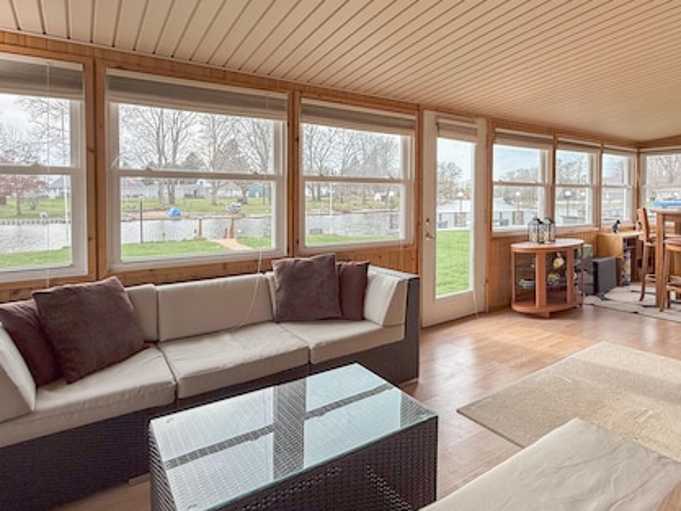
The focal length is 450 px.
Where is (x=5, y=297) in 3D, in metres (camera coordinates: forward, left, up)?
(2.75, 1.84, -0.21)

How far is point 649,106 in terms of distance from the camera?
4495mm

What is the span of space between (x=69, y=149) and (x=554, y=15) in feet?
9.84

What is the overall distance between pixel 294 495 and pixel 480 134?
403cm

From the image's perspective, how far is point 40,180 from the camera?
2831 millimetres

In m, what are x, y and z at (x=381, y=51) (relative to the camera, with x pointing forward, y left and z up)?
(2.86, -0.28, 1.38)

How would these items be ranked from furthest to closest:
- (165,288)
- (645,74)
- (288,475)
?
(645,74) > (165,288) > (288,475)

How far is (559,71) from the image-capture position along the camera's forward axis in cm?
328

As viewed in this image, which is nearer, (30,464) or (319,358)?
(30,464)

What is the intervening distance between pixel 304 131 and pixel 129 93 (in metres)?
1.26

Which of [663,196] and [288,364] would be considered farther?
[663,196]

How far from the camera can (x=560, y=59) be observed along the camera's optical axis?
3.04 m

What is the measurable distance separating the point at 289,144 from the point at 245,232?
2.49ft

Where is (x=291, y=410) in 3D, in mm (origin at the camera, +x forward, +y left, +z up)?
(1957, 184, -619)

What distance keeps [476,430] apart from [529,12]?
2349 millimetres

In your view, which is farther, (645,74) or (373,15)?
(645,74)

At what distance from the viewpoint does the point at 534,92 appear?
3820mm

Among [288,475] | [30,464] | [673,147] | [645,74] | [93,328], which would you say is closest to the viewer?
[288,475]

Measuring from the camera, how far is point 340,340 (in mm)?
2747

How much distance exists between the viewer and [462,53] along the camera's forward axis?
9.53ft

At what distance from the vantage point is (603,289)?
5.53 m

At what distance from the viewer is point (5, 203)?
2.76 meters

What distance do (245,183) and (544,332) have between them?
2.99 metres
